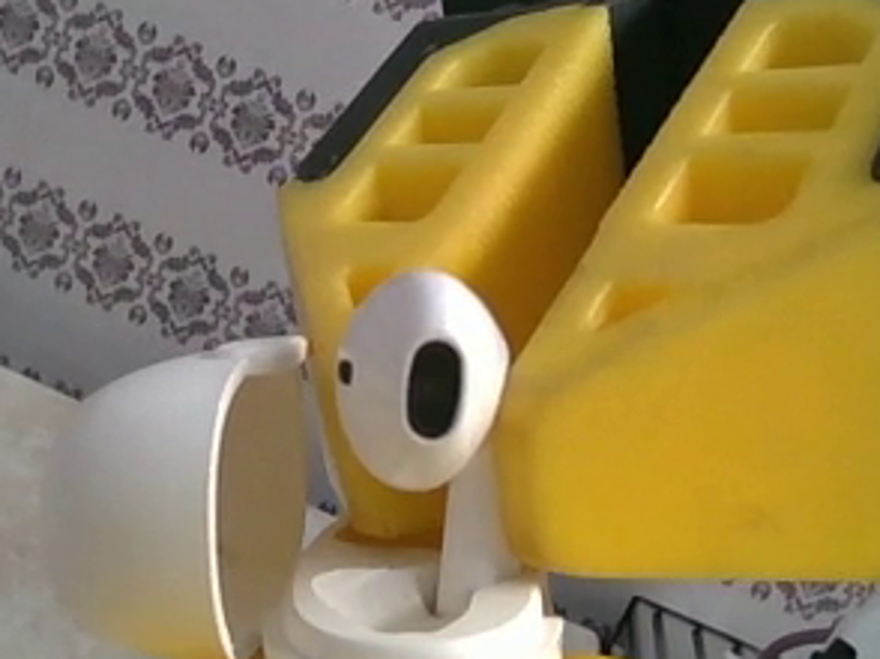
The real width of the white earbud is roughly 1.2 cm.
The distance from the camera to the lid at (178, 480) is 7.7 cm.
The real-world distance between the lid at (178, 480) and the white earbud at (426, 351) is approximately 1.8 cm.
